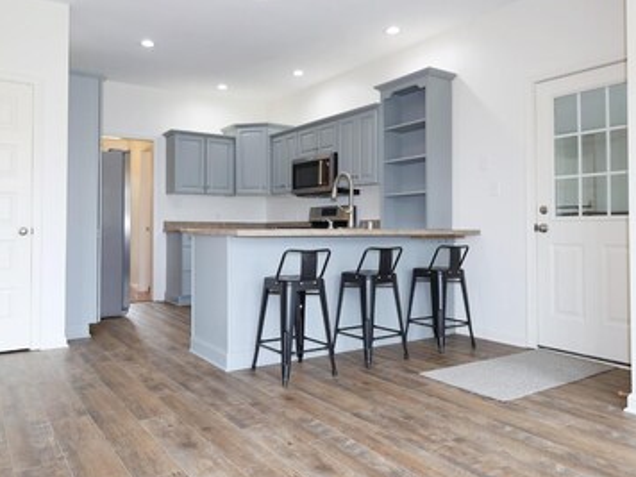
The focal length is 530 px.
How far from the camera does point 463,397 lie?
3.04m

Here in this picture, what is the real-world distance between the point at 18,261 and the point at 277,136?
387 centimetres

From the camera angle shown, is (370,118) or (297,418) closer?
(297,418)

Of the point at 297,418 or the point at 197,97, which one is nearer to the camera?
the point at 297,418

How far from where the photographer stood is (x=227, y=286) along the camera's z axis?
351 cm

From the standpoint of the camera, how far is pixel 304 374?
3.46 meters

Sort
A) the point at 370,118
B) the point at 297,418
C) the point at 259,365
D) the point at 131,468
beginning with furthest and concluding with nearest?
the point at 370,118 > the point at 259,365 > the point at 297,418 > the point at 131,468

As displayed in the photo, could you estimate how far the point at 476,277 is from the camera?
15.3ft

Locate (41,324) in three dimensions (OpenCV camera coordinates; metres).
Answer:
(-2.09, 0.65, 3.91)

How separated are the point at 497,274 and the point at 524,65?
5.51 ft

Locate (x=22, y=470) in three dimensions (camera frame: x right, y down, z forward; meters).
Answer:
(-1.15, 0.90, 2.02)

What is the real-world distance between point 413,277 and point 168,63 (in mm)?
3544

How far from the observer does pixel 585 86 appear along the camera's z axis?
3.96 m

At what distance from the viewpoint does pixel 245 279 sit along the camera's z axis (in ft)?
11.8

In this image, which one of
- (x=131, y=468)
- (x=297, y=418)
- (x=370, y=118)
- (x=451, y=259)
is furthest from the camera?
(x=370, y=118)

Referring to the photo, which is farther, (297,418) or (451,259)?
(451,259)

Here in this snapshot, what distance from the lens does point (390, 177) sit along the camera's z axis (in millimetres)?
5231

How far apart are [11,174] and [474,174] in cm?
371

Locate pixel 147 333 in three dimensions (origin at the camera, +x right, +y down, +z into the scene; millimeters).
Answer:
(-1528, 838, 4675)

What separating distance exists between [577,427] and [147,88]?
6050 millimetres

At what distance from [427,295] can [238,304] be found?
1.80 metres

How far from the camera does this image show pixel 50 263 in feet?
12.9

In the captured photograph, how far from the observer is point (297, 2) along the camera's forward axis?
418 centimetres
